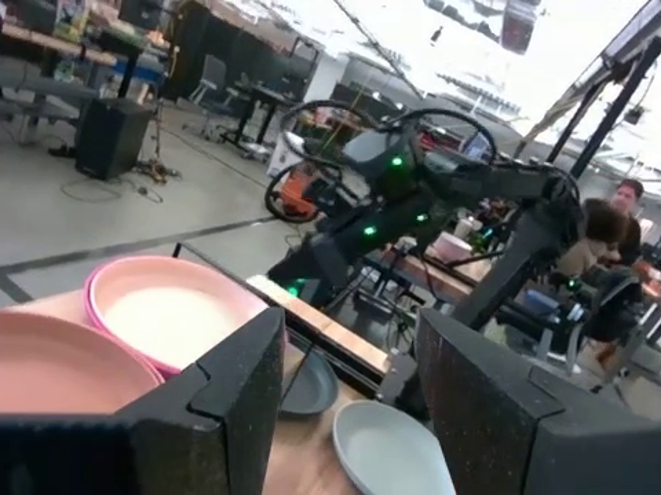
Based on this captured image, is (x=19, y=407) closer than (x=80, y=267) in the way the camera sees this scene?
Yes

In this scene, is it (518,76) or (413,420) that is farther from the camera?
(518,76)

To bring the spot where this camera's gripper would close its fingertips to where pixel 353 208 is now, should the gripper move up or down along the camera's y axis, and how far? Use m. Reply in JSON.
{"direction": "up", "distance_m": 0.065}

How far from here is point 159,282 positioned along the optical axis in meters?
0.47

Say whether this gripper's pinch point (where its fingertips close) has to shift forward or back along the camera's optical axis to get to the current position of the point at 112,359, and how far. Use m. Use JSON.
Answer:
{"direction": "forward", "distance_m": 0.218}

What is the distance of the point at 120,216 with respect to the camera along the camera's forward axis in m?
2.96

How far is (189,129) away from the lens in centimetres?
572.7

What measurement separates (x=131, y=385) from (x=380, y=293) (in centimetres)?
258.5

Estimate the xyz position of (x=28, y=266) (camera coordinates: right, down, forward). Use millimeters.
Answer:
(-1448, 89, 2067)

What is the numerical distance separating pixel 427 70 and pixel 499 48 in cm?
75.6

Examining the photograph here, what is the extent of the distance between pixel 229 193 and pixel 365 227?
4100 mm

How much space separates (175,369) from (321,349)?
471 mm

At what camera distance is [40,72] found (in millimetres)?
3299

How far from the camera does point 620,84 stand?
6.366ft

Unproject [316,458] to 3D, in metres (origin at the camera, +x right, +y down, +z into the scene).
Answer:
(-0.019, 0.272, 0.568)

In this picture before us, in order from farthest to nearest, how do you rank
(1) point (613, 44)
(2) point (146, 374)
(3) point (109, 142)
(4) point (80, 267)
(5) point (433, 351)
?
(3) point (109, 142) → (1) point (613, 44) → (4) point (80, 267) → (2) point (146, 374) → (5) point (433, 351)

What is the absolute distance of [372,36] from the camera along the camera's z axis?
16.527 ft

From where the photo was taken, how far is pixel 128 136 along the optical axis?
3.44 m

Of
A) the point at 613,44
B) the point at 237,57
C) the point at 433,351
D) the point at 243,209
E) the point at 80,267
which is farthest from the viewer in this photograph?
the point at 237,57

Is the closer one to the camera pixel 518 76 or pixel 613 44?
pixel 613 44

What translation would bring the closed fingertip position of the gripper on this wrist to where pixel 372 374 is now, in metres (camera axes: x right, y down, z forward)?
(0.067, 0.205, 0.678)

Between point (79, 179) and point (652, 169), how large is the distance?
5.21 meters

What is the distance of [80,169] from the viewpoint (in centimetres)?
337.1

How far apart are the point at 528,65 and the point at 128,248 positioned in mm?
4324

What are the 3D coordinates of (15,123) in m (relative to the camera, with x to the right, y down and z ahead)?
(-2.567, -1.016, 3.519)

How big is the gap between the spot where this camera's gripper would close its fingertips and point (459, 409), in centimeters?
3.5

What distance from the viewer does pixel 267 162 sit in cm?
593.1
